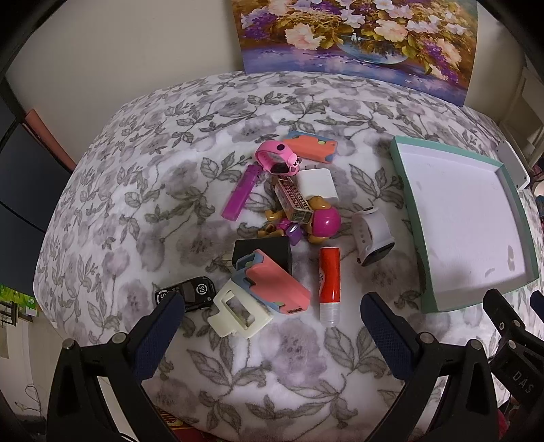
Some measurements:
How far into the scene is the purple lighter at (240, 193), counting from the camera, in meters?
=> 0.247
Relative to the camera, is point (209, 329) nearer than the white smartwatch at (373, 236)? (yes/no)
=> no
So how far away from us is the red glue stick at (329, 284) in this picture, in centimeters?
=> 17.9
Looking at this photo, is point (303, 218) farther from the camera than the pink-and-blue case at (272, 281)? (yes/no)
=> yes
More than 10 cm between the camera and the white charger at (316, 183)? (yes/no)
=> yes
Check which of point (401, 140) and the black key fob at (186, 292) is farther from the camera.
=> point (401, 140)
